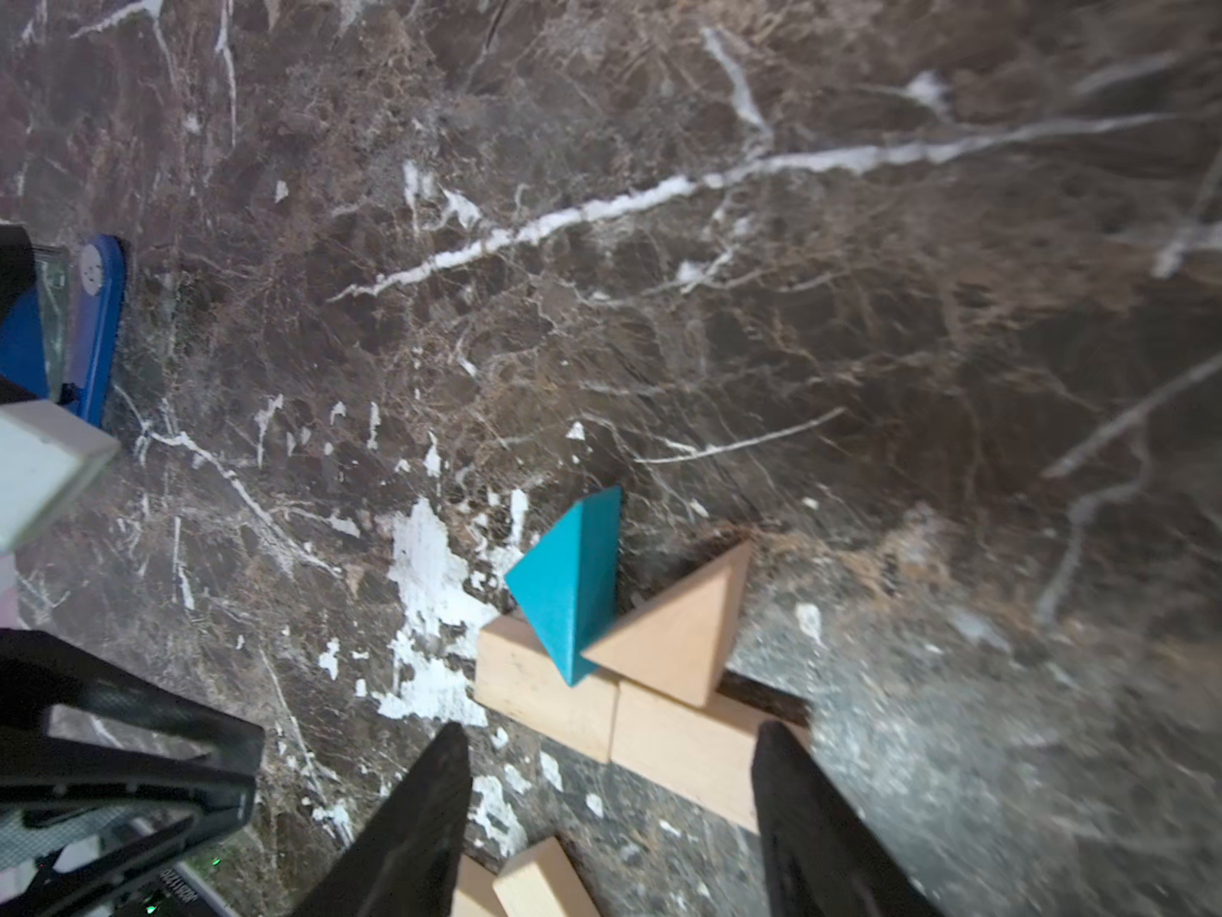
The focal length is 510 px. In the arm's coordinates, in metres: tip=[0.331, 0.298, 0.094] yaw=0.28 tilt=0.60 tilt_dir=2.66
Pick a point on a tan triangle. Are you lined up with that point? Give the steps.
Tan triangle: pixel (667, 644)
Spot straight below the gripper: (698, 645)
Error right in the picture ≈ -0.009 m
Error up in the picture ≈ -0.002 m
Picture right, in the arm's axes = (cos(yaw), sin(yaw)) = (cos(0.28), sin(0.28)) = (0.961, 0.276)
Picture up, in the arm's axes = (-sin(yaw), cos(yaw)) = (-0.276, 0.961)
Move = error right · picture right + error up · picture up = -0.009 · (0.961, 0.276) + (-0.002) · (-0.276, 0.961) = (-0.008, -0.004) m
New position = tip + move = (0.331, 0.298) + (-0.008, -0.004) = (0.323, 0.294) m
Distance to move = √((-0.008)² + (-0.004)²) = 0.009 m
Lined up (within 0.02 m)? 0.009 < 0.02, so yes
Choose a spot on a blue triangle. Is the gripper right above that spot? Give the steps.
Blue triangle: pixel (560, 581)
Spot straight below the gripper: (698, 645)
Error right in the picture ≈ -0.044 m
Error up in the picture ≈ 0.011 m
Picture right, in the arm's axes = (cos(yaw), sin(yaw)) = (cos(0.28), sin(0.28)) = (0.961, 0.276)
Picture up, in the arm's axes = (-sin(yaw), cos(yaw)) = (-0.276, 0.961)
Move = error right · picture right + error up · picture up = -0.044 · (0.961, 0.276) + 0.011 · (-0.276, 0.961) = (-0.045, -0.002) m
New position = tip + move = (0.331, 0.298) + (-0.045, -0.002) = (0.286, 0.296) m
Distance to move = √((-0.045)² + (-0.002)²) = 0.045 m
Lined up (within 0.02 m)? 0.045 ≥ 0.02, so no
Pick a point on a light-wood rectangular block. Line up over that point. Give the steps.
Light-wood rectangular block: pixel (519, 682)
Spot straight below the gripper: (698, 645)
Error right in the picture ≈ -0.072 m
Error up in the picture ≈ -0.032 m
Picture right, in the arm's axes = (cos(yaw), sin(yaw)) = (cos(0.28), sin(0.28)) = (0.961, 0.276)
Picture up, in the arm's axes = (-sin(yaw), cos(yaw)) = (-0.276, 0.961)
Move = error right · picture right + error up · picture up = -0.072 · (0.961, 0.276) + (-0.032) · (-0.276, 0.961) = (-0.060, -0.051) m
New position = tip + move = (0.331, 0.298) + (-0.060, -0.051) = (0.271, 0.247) m
Distance to move = √((-0.060)² + (-0.051)²) = 0.079 m
Lined up to begin with (within 0.02 m)? 0.079 ≥ 0.02, so no
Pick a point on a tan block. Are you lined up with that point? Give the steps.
Tan block: pixel (540, 886)
Spot straight below the gripper: (698, 645)
Error right in the picture ≈ -0.066 m
Error up in the picture ≈ -0.107 m
Picture right, in the arm's axes = (cos(yaw), sin(yaw)) = (cos(0.28), sin(0.28)) = (0.961, 0.276)
Picture up, in the arm's axes = (-sin(yaw), cos(yaw)) = (-0.276, 0.961)
Move = error right · picture right + error up · picture up = -0.066 · (0.961, 0.276) + (-0.107) · (-0.276, 0.961) = (-0.034, -0.121) m
New position = tip + move = (0.331, 0.298) + (-0.034, -0.121) = (0.297, 0.177) m
Distance to move = √((-0.034)² + (-0.121)²) = 0.126 m
Lined up (within 0.02 m)? 0.126 ≥ 0.02, so no
